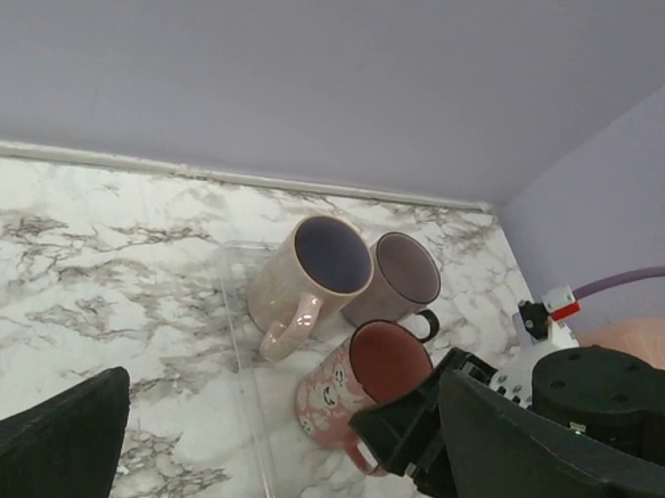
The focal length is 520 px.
how far till the fingertips are even with the handle located at [283, 339]
Answer: Approx. 19.9 centimeters.
how far till the fingertips are even with the mug located at [312, 286]
Answer: Approx. 22.8 centimeters.
How far must the arm move sideways so the gripper is aligned with the mug located at [312, 286]?
Answer: Right 1.2 centimeters.
I need to center on the handle located at [283, 339]. Shift left or right?
Answer: Left.
